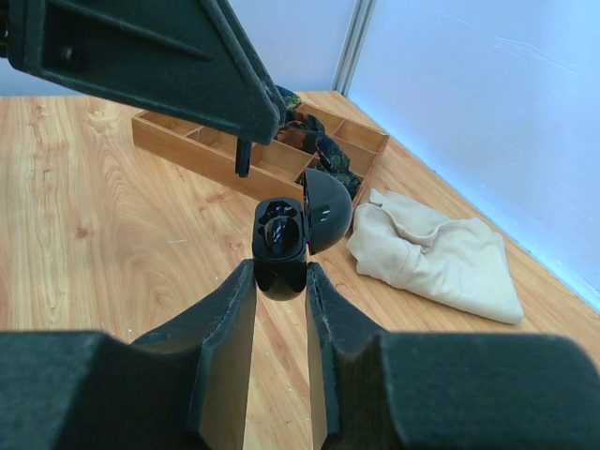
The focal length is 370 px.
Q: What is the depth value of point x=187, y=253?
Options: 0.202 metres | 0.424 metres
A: 0.424 metres
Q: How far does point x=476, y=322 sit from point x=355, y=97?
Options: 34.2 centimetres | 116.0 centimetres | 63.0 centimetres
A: 63.0 centimetres
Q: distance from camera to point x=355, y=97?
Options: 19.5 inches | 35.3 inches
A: 35.3 inches
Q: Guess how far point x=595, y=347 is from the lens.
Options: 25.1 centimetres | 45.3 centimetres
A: 45.3 centimetres
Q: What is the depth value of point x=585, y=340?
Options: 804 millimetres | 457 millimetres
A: 457 millimetres
